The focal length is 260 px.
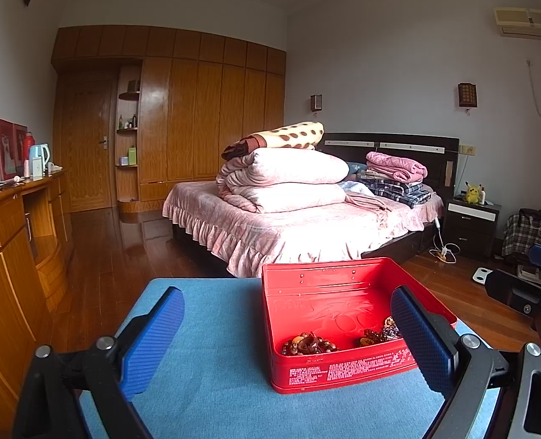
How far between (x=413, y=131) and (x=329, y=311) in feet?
8.64

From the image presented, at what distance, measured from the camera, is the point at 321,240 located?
1.14m

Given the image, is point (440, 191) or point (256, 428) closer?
point (256, 428)

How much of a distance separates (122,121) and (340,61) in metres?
3.08

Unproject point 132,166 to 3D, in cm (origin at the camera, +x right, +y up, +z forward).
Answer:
(-182.6, 67.9, 300.7)

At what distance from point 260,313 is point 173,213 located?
1.98 m

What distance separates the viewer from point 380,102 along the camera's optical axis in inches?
102.76

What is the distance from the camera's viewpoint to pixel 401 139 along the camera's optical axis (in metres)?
2.44

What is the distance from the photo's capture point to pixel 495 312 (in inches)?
39.07

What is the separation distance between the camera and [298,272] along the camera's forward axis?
1.506 ft

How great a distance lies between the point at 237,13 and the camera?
307.5cm

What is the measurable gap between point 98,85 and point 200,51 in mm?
1575

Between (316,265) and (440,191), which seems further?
(440,191)

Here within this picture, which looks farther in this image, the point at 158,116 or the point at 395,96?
the point at 158,116

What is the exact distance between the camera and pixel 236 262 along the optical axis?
3.972 feet

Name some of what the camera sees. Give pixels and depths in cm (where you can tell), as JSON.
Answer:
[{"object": "brown bead bracelet", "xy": [308, 343]}, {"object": "nightstand", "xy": [472, 222], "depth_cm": 166.0}, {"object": "red open tin box", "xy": [342, 369], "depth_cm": 24.7}, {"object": "blue cloth-covered table", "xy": [212, 411], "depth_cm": 22.2}]

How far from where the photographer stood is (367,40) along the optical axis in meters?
2.55

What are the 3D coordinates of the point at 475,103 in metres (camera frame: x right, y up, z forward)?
(1.936, 1.115, 1.693)
